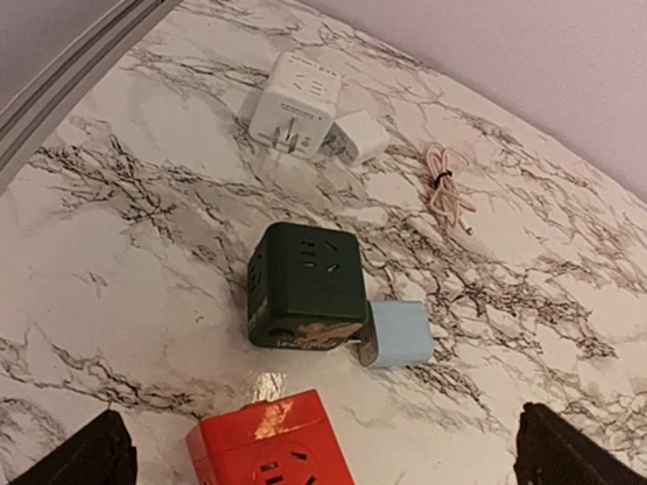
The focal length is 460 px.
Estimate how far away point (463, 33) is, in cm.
53.3
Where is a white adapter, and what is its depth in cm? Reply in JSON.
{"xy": [294, 115], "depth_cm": 33.8}
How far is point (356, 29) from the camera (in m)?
0.56
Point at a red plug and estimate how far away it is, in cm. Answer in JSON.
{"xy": [266, 458], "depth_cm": 17.6}
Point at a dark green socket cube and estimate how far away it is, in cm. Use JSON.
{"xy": [306, 290], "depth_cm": 23.8}
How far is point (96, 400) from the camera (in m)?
0.21
